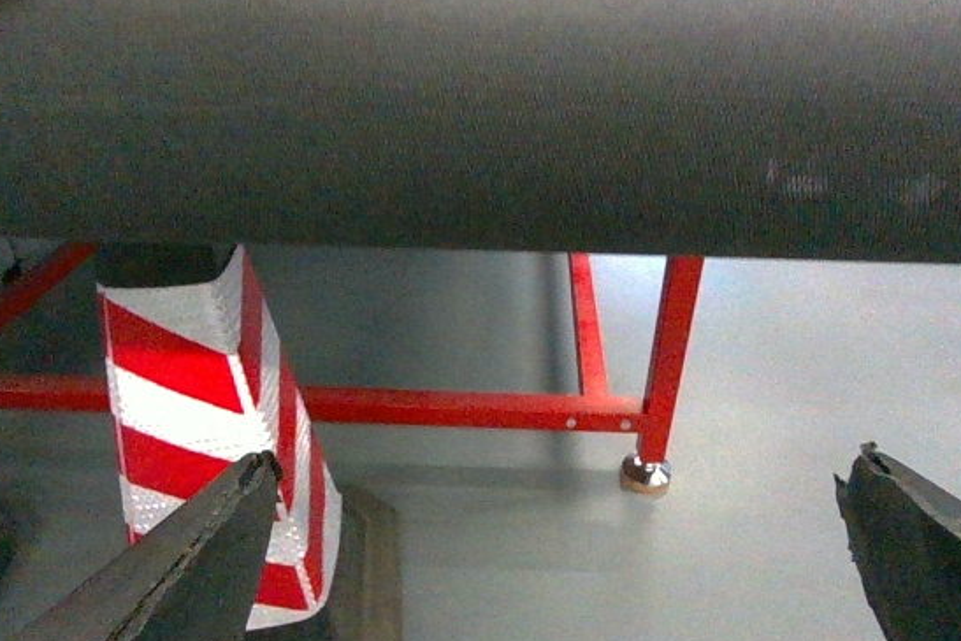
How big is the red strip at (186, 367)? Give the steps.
True size ≈ 12.2 cm
Opposite edges: (106, 330), (236, 391)
Size in pixels = √((236 − 106)² + (391 − 330)²) = 144 px
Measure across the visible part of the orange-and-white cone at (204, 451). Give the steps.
True size ≈ 20.2 cm
Opposite edges: (121, 476), (310, 421)
Size in pixels = √((310 − 121)² + (476 − 421)²) = 197 px
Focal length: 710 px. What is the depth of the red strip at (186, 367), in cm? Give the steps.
Depth = focal length × true size / size in pixels = 710 × 12.2 / 144 = 60.2 cm
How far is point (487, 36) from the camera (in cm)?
19.1
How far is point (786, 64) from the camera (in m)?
0.195
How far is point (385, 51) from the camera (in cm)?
19.2
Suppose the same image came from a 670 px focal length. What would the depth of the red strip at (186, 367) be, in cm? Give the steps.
Depth = focal length × true size / size in pixels = 670 × 12.2 / 144 = 56.8 cm
